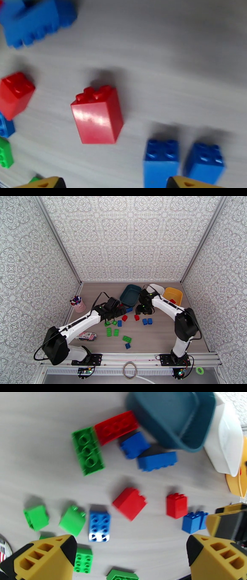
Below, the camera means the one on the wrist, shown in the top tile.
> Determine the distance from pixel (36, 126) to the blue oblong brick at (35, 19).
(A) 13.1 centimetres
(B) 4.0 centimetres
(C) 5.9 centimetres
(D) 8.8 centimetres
A
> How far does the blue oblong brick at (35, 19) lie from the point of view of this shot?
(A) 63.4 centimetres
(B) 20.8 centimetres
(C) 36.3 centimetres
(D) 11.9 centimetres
D
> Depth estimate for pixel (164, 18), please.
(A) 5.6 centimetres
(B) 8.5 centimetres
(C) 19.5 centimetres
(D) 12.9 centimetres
D
